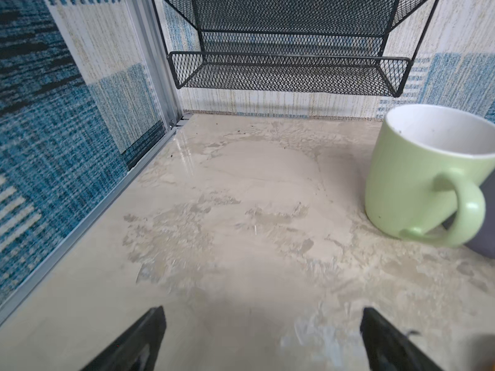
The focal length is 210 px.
Based on the photo, the length of the green mug near (442, 170) is estimated at 4.6 in.
